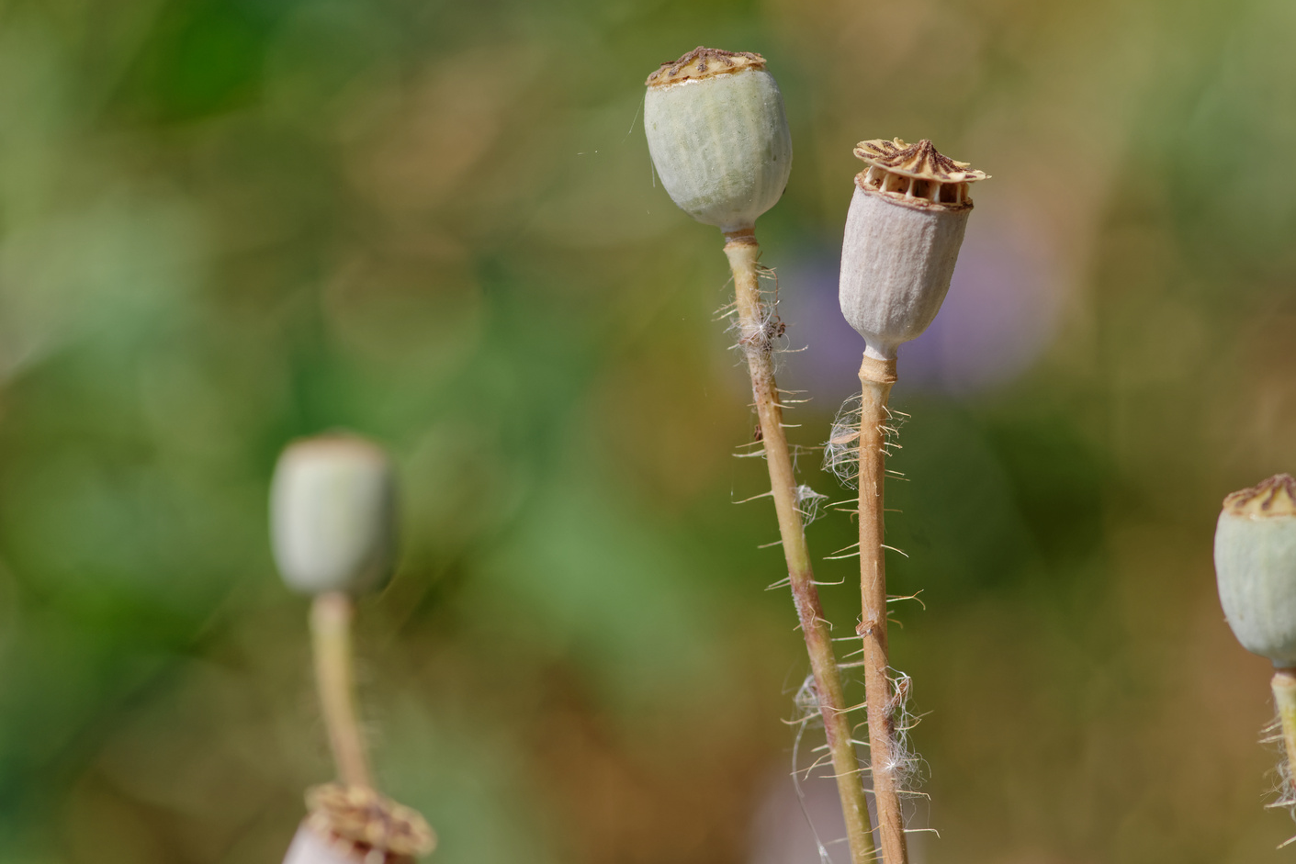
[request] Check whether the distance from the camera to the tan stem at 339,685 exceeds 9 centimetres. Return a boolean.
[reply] True
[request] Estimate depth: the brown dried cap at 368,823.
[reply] The depth is 13 centimetres.
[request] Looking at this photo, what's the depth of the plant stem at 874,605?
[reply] I'd estimate 12 centimetres.
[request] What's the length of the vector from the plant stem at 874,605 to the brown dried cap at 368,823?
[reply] Looks like 5 centimetres.
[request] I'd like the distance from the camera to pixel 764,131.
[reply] Around 12 centimetres.
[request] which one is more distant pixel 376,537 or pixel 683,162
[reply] Pixel 376,537.
